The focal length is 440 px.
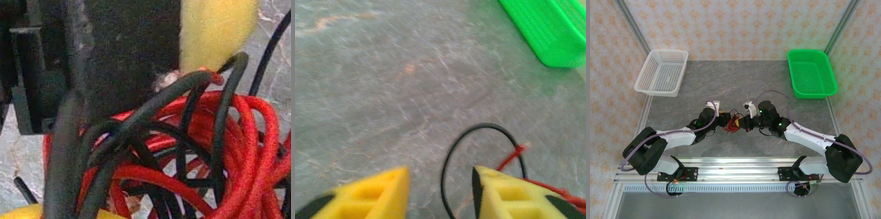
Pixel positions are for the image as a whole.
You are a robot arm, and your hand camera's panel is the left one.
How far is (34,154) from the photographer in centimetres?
30.2

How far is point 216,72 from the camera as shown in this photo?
0.145 m

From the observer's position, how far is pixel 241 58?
0.476 feet

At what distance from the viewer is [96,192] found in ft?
0.271

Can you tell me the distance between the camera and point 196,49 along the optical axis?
5.19 inches

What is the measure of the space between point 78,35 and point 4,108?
41 millimetres

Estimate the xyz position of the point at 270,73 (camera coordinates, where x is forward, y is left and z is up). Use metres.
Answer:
(0.246, -0.065, 0.020)

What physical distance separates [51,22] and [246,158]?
6.6 cm

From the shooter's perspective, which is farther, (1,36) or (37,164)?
(37,164)

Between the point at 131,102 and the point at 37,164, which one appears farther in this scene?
the point at 37,164

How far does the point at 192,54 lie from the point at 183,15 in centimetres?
1.3

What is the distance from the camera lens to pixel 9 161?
31.1 centimetres

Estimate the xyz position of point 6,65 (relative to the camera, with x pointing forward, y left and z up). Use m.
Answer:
(0.125, 0.042, 0.013)

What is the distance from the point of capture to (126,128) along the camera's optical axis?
9.8 cm

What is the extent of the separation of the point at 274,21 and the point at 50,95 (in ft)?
0.523

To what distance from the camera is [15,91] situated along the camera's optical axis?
0.137 meters
